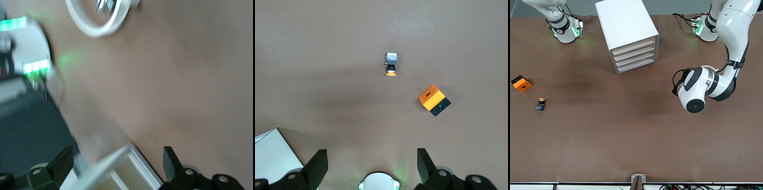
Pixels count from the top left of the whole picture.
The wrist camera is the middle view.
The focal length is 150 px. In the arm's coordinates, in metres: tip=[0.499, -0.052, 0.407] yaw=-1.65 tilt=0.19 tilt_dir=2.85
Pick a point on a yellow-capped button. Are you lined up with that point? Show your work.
Yellow-capped button: pixel (391, 63)
Where the gripper would land: (382, 77)
Offset right in the image ≈ 0.032 m
Offset up in the image ≈ 0.055 m
Image right, in the arm's axes = (cos(yaw), sin(yaw)) = (cos(-1.65), sin(-1.65)) = (-0.079, -0.997)
Image up, in the arm's axes = (-sin(yaw), cos(yaw)) = (0.997, -0.079)
Move = offset right × image right + offset up × image up = 0.032 × (-0.079, -0.997) + 0.055 × (0.997, -0.079) = (0.052, -0.036) m
Goal = tip + move = (0.499, -0.052) + (0.052, -0.036) = (0.551, -0.088) m
Distance to move = √(0.052² + (-0.036)²) = 0.063 m
Lined up (within 0.02 m)? 0.063 ≥ 0.02, so no
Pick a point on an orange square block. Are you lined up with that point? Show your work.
Orange square block: pixel (434, 99)
Where the gripper would land: (382, 77)
Offset right in the image ≈ 0.170 m
Offset up in the image ≈ -0.060 m
Image right, in the arm's axes = (cos(yaw), sin(yaw)) = (cos(-1.65), sin(-1.65)) = (-0.079, -0.997)
Image up, in the arm's axes = (-sin(yaw), cos(yaw)) = (0.997, -0.079)
Move = offset right × image right + offset up × image up = 0.170 × (-0.079, -0.997) + (-0.060) × (0.997, -0.079) = (-0.073, -0.165) m
Goal = tip + move = (0.499, -0.052) + (-0.073, -0.165) = (0.426, -0.217) m
Distance to move = √((-0.073)² + (-0.165)²) = 0.180 m
Lined up (within 0.02 m)? 0.180 ≥ 0.02, so no
